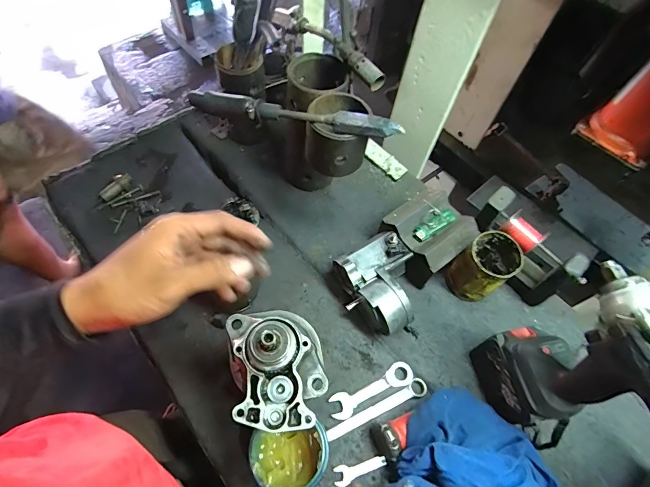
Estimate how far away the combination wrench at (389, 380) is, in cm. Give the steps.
Opposite edges: (330, 415), (413, 372)
Physical size across the view ≈ 13.7 cm
Size in pixels = √((413 − 330)² + (415 − 372)²) = 93 px
Focal length ≈ 360 px
Depth = focal length × physical size ÷ size in pixels = 360 × 13.7 ÷ 93 = 53.0 cm
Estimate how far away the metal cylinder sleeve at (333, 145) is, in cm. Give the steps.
Opposite edges: (338, 92), (338, 177)
Physical size across the view ≈ 12.2 cm
Size in pixels = 177 − 92 = 85 px
Depth = focal length × physical size ÷ size in pixels = 360 × 12.2 ÷ 85 = 51.7 cm
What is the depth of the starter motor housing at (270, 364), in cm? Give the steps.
Opposite edges: (276, 310), (276, 433)
Physical size across the view ≈ 13.1 cm
Size in pixels = 433 − 310 = 123 px
Depth = focal length × physical size ÷ size in pixels = 360 × 13.1 ÷ 123 = 38.3 cm
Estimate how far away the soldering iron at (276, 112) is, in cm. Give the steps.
Opposite edges: (187, 99), (405, 130)
Physical size across the view ≈ 28.4 cm
Size in pixels = √((405 − 187)² + (130 − 99)²) = 220 px
Depth = focal length × physical size ÷ size in pixels = 360 × 28.4 ÷ 220 = 46.5 cm
